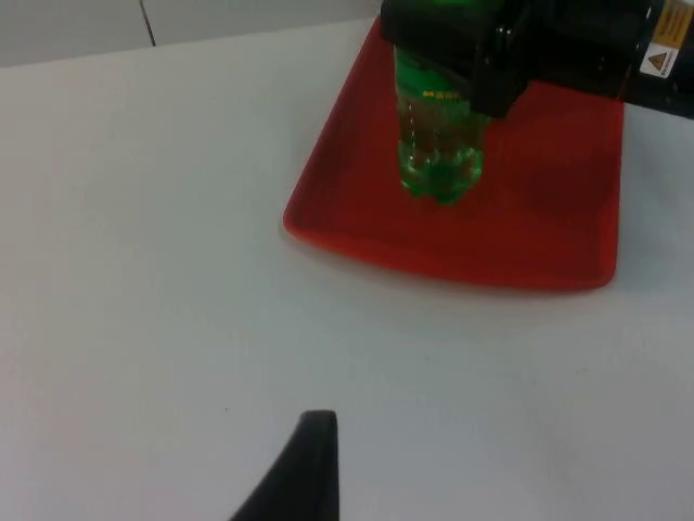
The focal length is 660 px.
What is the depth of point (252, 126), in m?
0.63
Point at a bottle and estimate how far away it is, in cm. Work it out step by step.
Position in the image: (441, 132)
Edge pixels: (399, 126), (488, 123)
Apparent size = √((488 - 399)² + (126 - 123)²) = 89 px
Physical size ≈ 6.1 cm
Distance from the camera = focal length × physical size / apparent size = 660 × 6.1 / 89 = 45.2 cm
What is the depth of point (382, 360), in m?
0.46
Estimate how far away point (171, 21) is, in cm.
69.8
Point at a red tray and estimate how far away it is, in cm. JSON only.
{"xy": [536, 227], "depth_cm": 52.6}
